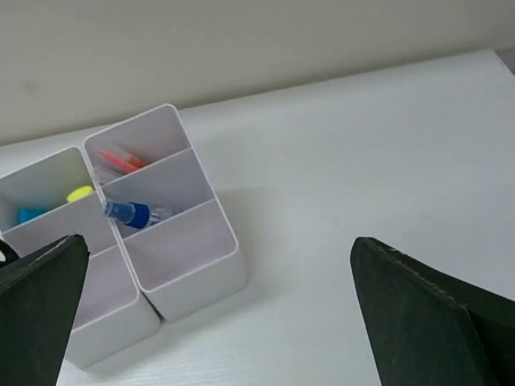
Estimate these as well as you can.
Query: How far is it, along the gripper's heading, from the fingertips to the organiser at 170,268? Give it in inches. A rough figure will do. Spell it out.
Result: Six inches
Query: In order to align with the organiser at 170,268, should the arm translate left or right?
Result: Left
